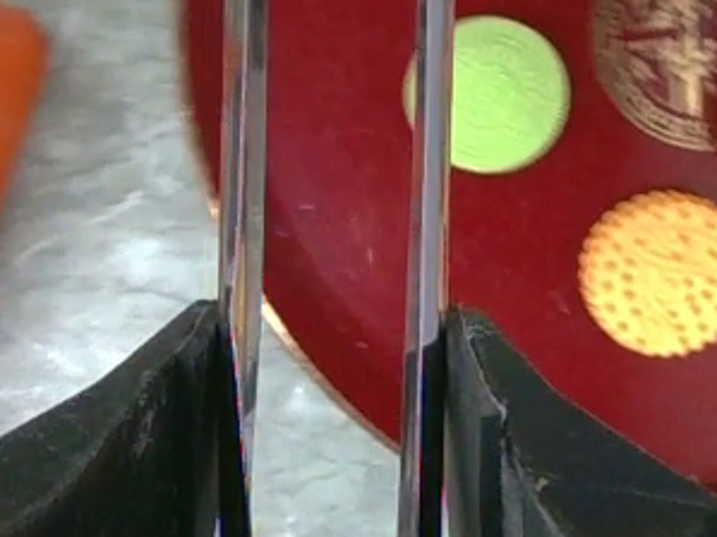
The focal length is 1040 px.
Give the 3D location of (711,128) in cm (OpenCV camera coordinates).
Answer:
(10.3, -4.1, 30.1)

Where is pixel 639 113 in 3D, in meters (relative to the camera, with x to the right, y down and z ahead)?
(0.082, -0.045, 0.301)

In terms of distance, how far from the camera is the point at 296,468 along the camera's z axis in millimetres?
337

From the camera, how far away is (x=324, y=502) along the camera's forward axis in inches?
13.35

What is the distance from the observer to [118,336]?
0.328 metres

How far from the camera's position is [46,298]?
0.325 m

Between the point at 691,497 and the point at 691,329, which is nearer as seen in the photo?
the point at 691,497

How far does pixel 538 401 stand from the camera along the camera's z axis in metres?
0.105

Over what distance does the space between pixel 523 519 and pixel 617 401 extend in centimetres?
25.6

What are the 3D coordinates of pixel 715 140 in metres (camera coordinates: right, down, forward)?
(0.105, -0.038, 0.302)

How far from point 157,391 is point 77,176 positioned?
0.220 metres

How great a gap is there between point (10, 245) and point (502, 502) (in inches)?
10.37

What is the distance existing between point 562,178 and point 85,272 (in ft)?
0.485

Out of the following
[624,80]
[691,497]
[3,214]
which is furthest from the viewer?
[3,214]

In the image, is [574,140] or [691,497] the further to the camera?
[574,140]

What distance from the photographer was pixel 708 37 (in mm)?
294

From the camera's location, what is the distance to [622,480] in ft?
0.276

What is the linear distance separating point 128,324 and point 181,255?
28 mm

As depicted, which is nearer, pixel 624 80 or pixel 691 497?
pixel 691 497

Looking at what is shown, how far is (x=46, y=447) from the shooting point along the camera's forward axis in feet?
0.309

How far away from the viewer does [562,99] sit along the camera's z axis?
11.52 inches

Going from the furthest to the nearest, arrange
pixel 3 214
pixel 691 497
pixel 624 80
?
1. pixel 3 214
2. pixel 624 80
3. pixel 691 497

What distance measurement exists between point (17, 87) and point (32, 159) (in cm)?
3.1
